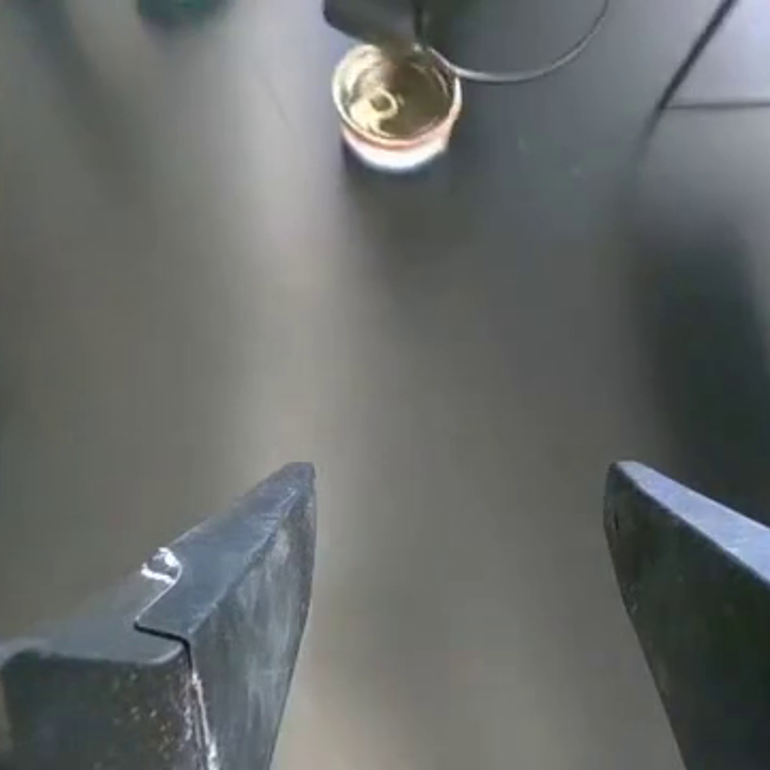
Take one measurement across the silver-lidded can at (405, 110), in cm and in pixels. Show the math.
Actual span ≈ 9.0 cm
Edges: (336, 104), (456, 115)
Span in the image = √((456 − 336)² + (115 − 104)²) = 121 px
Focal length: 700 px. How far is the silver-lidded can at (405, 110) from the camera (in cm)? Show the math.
Distance = focal length × actual span / span in the image = 700 × 9.0 / 121 = 52.1 cm
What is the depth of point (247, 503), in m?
0.09
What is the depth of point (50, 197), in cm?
49.0
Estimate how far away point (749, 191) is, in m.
0.53
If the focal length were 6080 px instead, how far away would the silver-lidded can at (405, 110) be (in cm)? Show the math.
Distance = focal length × actual span / span in the image = 6080 × 9.0 / 121 = 452.2 cm
